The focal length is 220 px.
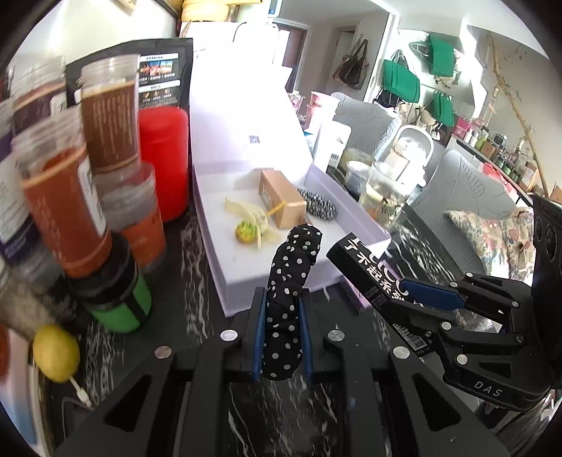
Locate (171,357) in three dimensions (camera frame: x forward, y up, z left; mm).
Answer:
(62, -43, 39)

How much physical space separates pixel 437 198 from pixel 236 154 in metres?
0.622

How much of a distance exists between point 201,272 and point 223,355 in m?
0.188

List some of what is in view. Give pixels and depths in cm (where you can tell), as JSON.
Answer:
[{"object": "red canister", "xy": [162, 158], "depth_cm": 21.5}, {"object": "polka-dot scrunchie", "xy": [288, 302], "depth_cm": 10.9}, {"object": "lemon", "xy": [56, 352]}, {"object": "tabletop", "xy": [197, 274], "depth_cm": 23.7}]

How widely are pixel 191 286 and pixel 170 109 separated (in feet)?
0.738

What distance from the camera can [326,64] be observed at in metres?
2.290

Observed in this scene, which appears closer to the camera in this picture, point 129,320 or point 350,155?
point 129,320

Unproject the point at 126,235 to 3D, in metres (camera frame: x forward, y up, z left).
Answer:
(0.170, 0.002, 0.148)

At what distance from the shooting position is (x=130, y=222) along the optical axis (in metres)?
0.168

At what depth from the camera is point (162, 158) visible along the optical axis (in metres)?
0.214

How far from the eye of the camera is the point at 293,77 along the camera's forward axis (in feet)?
9.969

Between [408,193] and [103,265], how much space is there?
39.9cm

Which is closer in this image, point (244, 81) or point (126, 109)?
point (126, 109)

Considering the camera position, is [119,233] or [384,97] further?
[384,97]

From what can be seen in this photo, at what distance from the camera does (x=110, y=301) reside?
12.8 centimetres

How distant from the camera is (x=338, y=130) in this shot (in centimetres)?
49.8

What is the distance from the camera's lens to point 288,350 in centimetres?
10.1

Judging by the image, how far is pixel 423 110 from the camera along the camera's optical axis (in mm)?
1711
